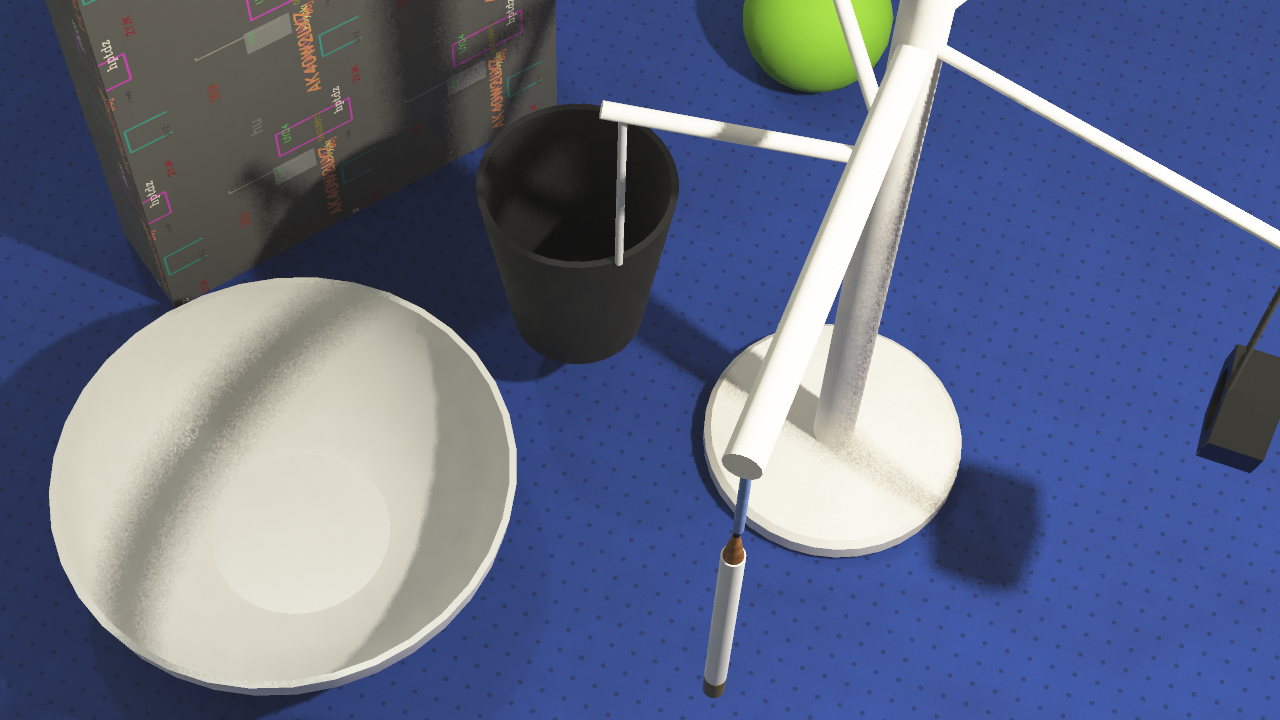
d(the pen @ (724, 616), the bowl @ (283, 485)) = 29.2 cm
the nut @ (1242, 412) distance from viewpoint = 71.0 cm
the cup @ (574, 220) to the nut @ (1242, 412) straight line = 32.6 cm
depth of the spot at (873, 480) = 91.3 cm
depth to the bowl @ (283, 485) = 91.6 cm
